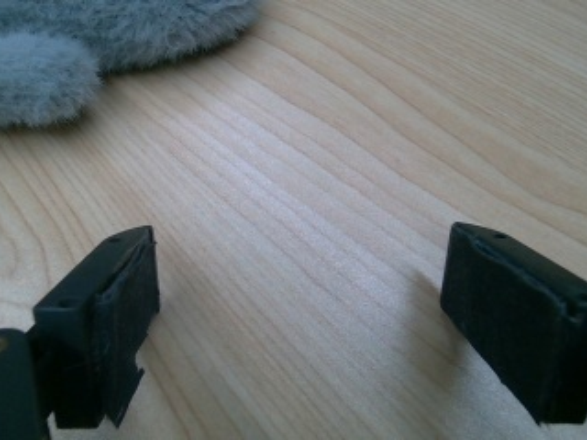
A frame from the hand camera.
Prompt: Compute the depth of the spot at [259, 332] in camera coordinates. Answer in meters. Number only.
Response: 0.100

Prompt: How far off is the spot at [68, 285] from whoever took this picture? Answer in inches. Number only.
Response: 2.4

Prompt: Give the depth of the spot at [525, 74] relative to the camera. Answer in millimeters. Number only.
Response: 154

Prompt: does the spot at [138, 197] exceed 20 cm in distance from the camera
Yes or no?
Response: no

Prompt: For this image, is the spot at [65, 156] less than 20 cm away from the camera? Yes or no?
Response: yes

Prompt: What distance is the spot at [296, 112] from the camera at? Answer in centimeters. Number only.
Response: 13.8

